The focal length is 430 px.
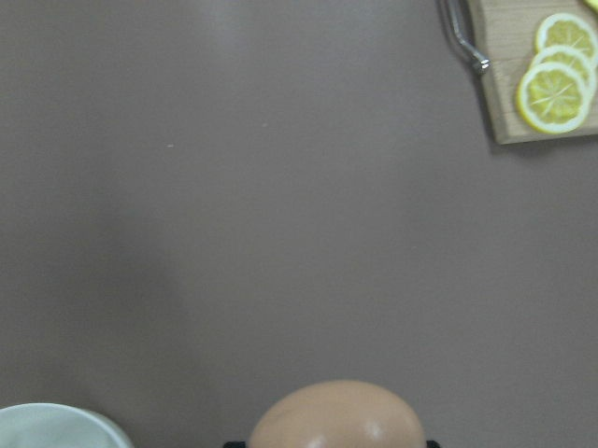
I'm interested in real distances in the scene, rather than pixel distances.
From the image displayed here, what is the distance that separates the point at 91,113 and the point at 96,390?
19.2cm

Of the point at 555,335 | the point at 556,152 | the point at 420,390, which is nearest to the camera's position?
the point at 420,390

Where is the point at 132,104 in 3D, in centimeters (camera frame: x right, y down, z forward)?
(-12.3, -9.0, 32.0)

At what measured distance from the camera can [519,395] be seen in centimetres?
31.6

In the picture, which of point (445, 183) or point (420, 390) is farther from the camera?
point (445, 183)

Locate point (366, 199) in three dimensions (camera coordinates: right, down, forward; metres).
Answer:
(0.051, -0.021, 0.330)

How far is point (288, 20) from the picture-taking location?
35.0 cm

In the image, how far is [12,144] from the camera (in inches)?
11.91

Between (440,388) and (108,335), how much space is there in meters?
0.232

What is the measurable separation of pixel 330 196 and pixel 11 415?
24.1 centimetres

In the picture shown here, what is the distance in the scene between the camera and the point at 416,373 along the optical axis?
309 mm

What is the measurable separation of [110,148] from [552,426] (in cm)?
37.8

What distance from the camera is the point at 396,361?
30.9cm

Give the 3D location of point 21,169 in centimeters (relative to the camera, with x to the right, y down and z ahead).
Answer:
(-19.2, -4.0, 30.0)

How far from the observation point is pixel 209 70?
33.3 centimetres

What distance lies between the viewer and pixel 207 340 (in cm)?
29.5

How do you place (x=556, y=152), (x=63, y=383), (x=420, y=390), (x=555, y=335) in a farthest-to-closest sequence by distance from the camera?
(x=556, y=152) → (x=555, y=335) → (x=420, y=390) → (x=63, y=383)

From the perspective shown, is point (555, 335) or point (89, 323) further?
point (555, 335)

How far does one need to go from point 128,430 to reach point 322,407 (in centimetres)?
19.0

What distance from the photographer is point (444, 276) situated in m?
0.326

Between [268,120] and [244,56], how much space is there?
56 mm

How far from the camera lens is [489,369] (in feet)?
1.040

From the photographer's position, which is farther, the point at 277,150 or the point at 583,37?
the point at 583,37
